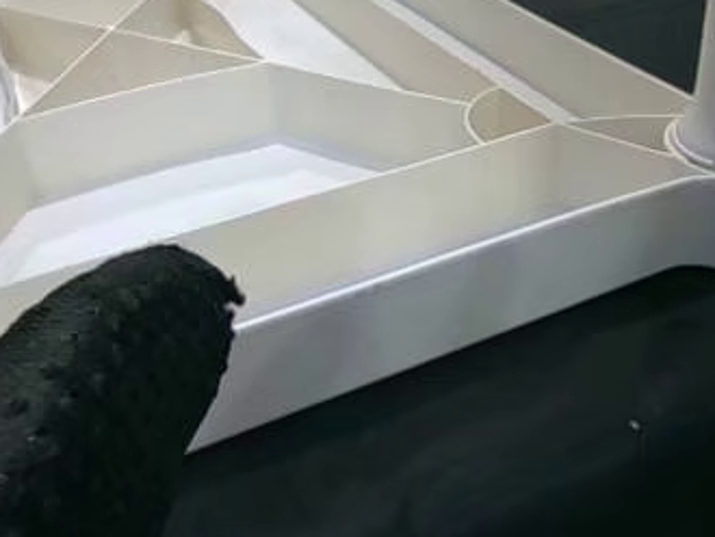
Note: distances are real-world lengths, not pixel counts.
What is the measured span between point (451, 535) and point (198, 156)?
0.218 m

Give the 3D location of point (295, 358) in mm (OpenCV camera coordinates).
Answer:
(-15, 23, 235)

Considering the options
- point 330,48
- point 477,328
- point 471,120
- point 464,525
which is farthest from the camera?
point 330,48

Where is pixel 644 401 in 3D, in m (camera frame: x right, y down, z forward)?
(0.076, 0.035, 0.234)

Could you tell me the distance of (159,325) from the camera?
0.280 feet

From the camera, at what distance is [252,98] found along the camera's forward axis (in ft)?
1.241

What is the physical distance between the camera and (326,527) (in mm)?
216

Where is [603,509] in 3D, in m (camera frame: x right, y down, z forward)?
(0.059, 0.058, 0.215)

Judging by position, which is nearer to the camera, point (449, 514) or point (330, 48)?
point (449, 514)

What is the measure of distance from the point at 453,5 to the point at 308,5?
107 millimetres

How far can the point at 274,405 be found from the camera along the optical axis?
242 mm

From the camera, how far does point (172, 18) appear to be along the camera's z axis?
48.1cm

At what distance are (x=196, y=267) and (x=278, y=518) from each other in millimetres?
138

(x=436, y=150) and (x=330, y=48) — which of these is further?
(x=330, y=48)

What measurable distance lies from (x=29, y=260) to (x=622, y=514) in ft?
0.721

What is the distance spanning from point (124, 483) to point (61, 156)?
307 millimetres

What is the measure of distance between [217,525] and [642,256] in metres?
0.144

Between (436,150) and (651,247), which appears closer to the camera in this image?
(651,247)

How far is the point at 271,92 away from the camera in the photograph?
37.9 centimetres

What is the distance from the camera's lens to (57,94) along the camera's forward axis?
377 mm

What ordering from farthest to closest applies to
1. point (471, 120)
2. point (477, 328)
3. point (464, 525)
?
point (471, 120) → point (477, 328) → point (464, 525)

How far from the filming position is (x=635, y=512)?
218 mm

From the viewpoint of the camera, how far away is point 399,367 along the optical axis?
25.2 centimetres
